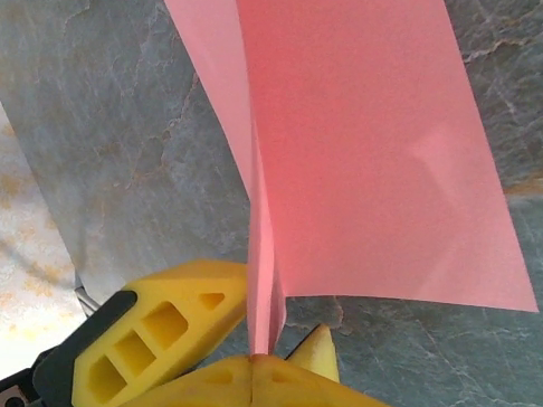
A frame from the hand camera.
Based on this photo, what's the distance between the point at (x=348, y=98) and the point at (x=306, y=155)? Report lengths in millimetres. Reply in plain English. Measured in 3D, the distance from the point at (x=348, y=98) to the point at (x=306, y=155) is 25mm.
Based on this photo, what's the distance between the point at (x=491, y=334) and the point at (x=83, y=350)? Report lengths in millimetres. Reply in plain English. Measured in 3D, the distance from the point at (x=491, y=334) to the point at (x=83, y=350) is 117mm.
Based on this photo, what's the distance between the point at (x=420, y=380) and the point at (x=125, y=235)? Report lengths in millimetres. Reply in plain English. Measured in 3D, the distance from the point at (x=420, y=380) to the point at (x=125, y=235) is 259mm.
The point at (x=306, y=155) or the point at (x=431, y=3), farther from camera? Reply in plain English. Between the point at (x=431, y=3) and the point at (x=306, y=155), the one that lies farther from the camera is the point at (x=306, y=155).
how far away is the point at (x=125, y=235) from the camera in this shot
Report lengths in millimetres. Reply in plain English. The point at (x=125, y=235) has a depth from the camera of 347mm.
Please report the distance between the lens and the point at (x=83, y=350). Report lengths in millimetres. Reply in plain English. Measured from the camera, the point at (x=83, y=350) is 122mm away.
What depth would a depth sensor at the camera report for the point at (x=420, y=380)? Report lengths in millimetres. Reply in plain English. The point at (x=420, y=380) sits 155mm from the camera.
What depth does the camera see the point at (x=348, y=98) at? Report lengths in millimetres. Reply in plain English. Measured from the camera, the point at (x=348, y=98) is 125mm away.
